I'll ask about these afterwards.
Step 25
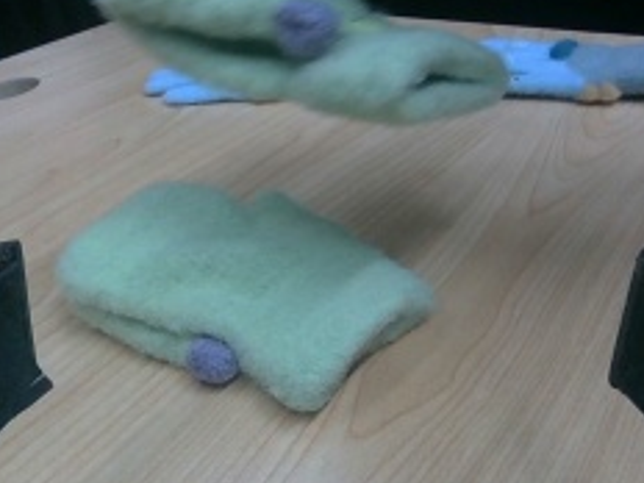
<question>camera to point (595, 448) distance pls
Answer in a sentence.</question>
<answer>I'd say 15.5 centimeters.</answer>
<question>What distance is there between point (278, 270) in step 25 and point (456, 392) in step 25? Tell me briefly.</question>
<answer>6.4 centimeters</answer>
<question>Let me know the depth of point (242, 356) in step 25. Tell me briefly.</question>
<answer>Somewhere near 17.1 centimeters.</answer>
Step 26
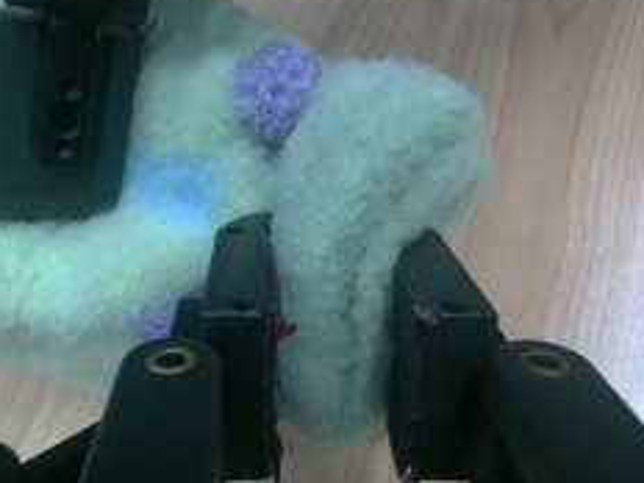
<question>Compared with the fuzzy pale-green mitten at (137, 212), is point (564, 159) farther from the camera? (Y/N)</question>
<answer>Y</answer>
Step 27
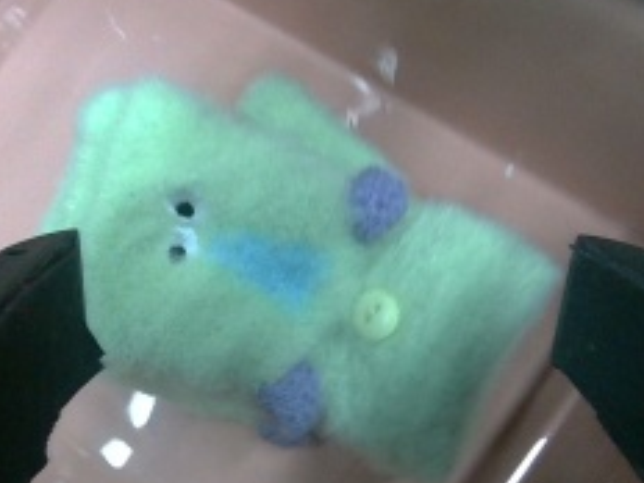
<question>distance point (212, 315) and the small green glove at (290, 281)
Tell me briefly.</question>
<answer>Close to 1.9 centimeters.</answer>
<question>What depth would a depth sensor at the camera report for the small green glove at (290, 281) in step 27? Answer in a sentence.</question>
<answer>Its depth is about 13.4 centimeters.</answer>
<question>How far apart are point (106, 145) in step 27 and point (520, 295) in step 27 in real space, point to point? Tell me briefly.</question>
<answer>Roughly 9.8 centimeters in a straight line.</answer>
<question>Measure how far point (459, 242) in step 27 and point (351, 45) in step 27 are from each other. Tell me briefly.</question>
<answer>Around 7.5 centimeters, point to point.</answer>
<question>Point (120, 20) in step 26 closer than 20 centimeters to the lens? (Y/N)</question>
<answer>Y</answer>
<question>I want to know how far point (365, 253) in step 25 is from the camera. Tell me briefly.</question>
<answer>Roughly 20.0 centimeters.</answer>
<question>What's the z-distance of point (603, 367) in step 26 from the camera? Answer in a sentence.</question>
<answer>It's 13.7 centimeters away.</answer>
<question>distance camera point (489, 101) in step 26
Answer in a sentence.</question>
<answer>It's 17.3 centimeters away.</answer>
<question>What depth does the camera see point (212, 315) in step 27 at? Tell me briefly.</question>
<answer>Roughly 13.3 centimeters.</answer>
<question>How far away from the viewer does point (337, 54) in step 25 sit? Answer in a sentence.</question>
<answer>I'd estimate 15.6 centimeters.</answer>
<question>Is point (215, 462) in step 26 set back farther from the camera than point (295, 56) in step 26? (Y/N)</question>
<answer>N</answer>
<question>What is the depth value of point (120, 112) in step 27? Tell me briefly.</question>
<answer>Looks like 13.7 centimeters.</answer>
